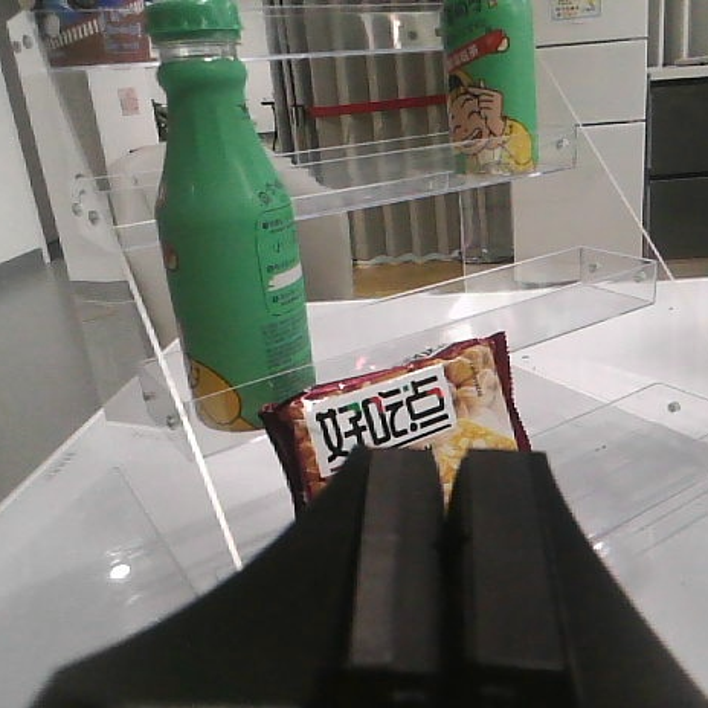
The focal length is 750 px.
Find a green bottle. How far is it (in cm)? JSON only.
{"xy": [226, 243], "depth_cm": 35.4}
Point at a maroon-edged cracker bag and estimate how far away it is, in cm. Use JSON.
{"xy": [395, 414], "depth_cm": 37.4}
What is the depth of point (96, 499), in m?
0.532
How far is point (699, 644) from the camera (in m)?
0.362
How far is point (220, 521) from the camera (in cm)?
33.2
